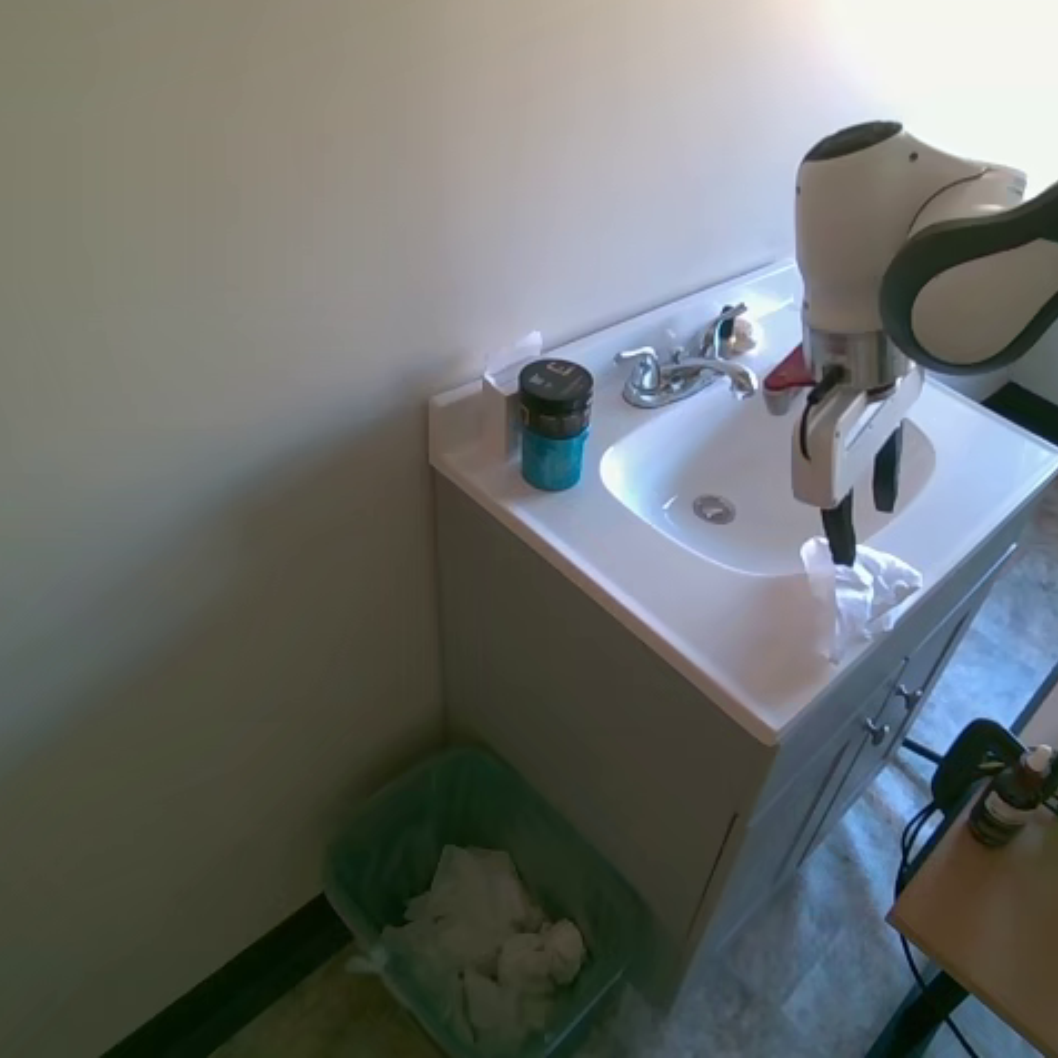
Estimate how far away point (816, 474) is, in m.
0.67
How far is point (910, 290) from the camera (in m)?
0.54
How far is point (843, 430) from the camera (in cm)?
66.9
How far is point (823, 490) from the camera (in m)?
0.68
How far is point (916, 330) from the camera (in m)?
0.55
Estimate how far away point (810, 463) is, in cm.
67.1
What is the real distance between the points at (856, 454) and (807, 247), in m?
0.17
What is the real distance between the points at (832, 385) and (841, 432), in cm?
3.6
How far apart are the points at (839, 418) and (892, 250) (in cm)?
12.4
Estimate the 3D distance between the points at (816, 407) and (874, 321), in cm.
7.5
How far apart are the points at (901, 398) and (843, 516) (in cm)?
11.7
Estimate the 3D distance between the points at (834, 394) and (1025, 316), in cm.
17.6
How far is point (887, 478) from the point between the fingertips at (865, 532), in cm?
5.3
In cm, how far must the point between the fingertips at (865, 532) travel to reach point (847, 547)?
5.6
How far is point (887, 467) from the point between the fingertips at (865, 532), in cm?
6.2
